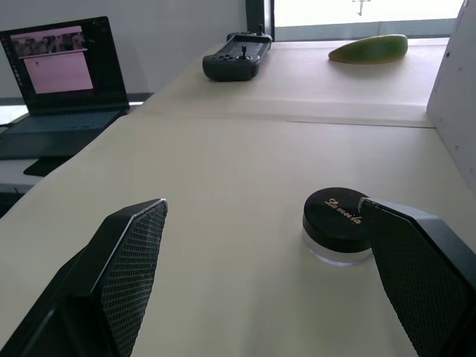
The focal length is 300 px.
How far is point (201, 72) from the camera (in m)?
0.55
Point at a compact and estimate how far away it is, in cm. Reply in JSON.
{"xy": [335, 232], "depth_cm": 18.3}
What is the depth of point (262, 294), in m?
0.18
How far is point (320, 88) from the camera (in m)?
0.43
